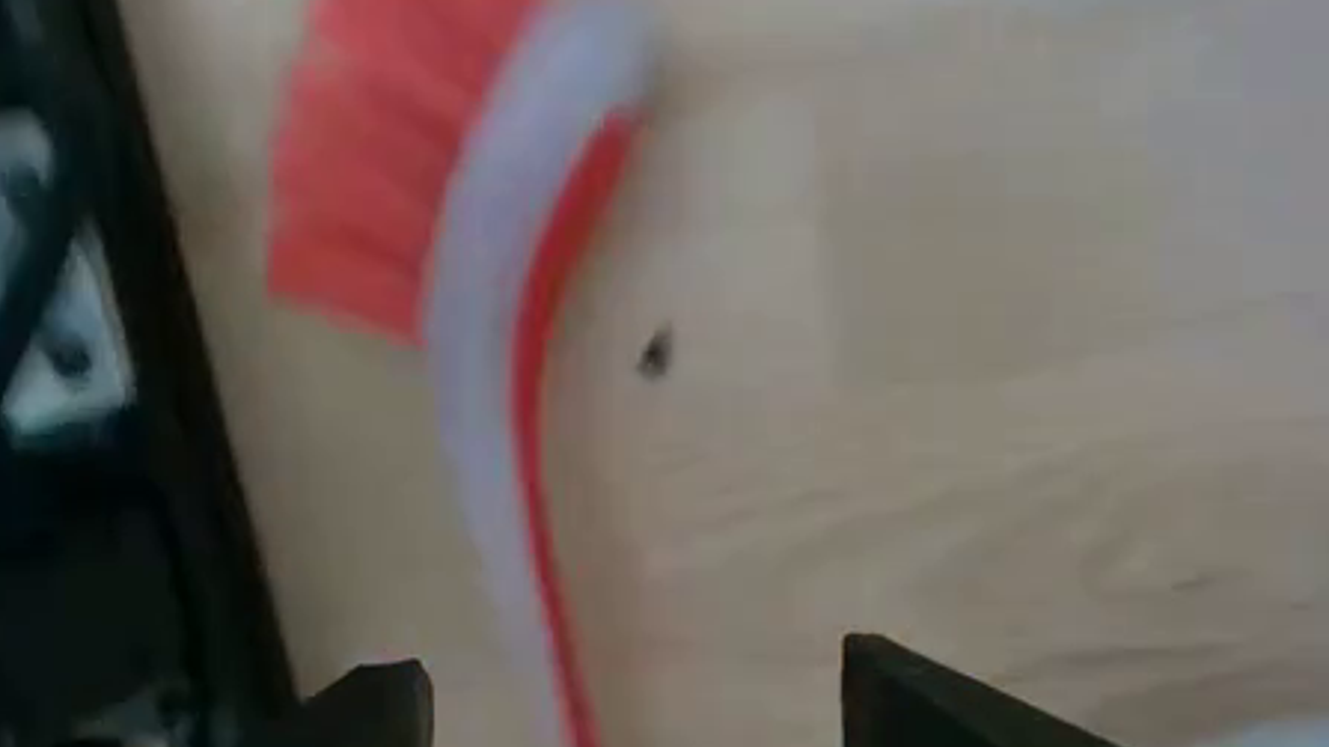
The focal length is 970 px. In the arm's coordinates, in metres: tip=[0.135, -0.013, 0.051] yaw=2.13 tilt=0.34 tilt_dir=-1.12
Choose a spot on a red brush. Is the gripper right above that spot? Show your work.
Red brush: at (527, 406)
Going straight down, the gripper lands at: (725, 499)
Gap right in the picture ≈ -0.033 m
Gap up in the picture ≈ 0.017 m
Picture right, in the arm's axes = (cos(yaw), sin(yaw)) = (cos(2.13), sin(2.13)) = (-0.531, 0.848)
Picture up, in the arm's axes = (-sin(yaw), cos(yaw)) = (-0.848, -0.531)
Move = gap right × picture right + gap up × picture up = -0.033 × (-0.531, 0.848) + 0.017 × (-0.848, -0.531) = (0.003, -0.037) m
New position = tip + move = (0.135, -0.013) + (0.003, -0.037) = (0.138, -0.050) m
Length of the move = √(0.003² + (-0.037)²) = 0.037 m
Lined up (within 0.02 m)? 0.037 ≥ 0.02, so no
